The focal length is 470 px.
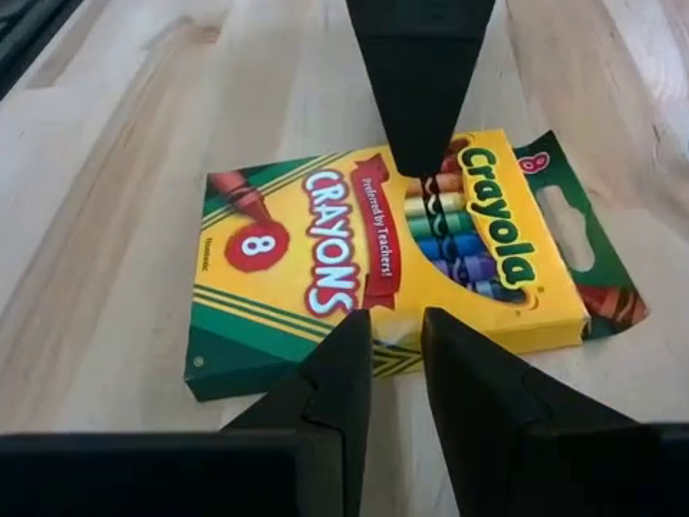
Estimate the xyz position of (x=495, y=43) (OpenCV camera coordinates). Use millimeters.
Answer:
(60, -84, 181)

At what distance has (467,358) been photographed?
0.08 metres

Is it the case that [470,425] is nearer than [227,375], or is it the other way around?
[470,425]

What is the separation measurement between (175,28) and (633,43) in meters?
0.20

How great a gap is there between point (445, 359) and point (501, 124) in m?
0.10

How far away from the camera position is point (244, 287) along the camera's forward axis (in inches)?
5.00

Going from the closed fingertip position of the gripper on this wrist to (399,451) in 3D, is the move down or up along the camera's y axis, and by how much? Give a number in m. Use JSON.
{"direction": "down", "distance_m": 0.024}

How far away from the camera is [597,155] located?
0.460ft

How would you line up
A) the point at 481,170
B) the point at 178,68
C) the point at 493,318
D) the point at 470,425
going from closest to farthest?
the point at 470,425 → the point at 493,318 → the point at 481,170 → the point at 178,68

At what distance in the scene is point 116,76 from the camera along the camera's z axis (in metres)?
0.21

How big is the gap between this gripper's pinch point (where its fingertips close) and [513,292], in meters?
0.03

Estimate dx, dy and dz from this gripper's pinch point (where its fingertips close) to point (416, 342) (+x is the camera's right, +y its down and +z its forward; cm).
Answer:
(0.3, 0.2, 0.2)

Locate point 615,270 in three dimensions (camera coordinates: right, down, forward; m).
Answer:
(0.068, 0.003, 0.115)

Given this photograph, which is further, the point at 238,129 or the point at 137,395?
the point at 238,129

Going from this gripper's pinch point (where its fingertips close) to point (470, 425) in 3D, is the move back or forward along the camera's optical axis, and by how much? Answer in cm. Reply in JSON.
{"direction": "back", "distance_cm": 3.2}

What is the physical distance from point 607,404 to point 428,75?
0.283 ft

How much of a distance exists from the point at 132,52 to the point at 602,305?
0.22m

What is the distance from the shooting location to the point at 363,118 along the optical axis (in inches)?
6.62

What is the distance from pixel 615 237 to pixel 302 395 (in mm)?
99

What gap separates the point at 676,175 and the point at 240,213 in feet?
0.42

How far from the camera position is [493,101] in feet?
0.53

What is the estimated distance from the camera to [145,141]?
17.6 cm

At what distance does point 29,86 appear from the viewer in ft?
0.69

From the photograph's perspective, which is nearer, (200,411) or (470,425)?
(470,425)

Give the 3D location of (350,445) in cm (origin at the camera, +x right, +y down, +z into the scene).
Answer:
(0.1, 2.7, 6.8)

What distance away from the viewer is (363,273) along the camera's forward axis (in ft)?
0.41

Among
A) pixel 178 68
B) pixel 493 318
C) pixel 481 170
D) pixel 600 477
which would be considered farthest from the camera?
pixel 178 68
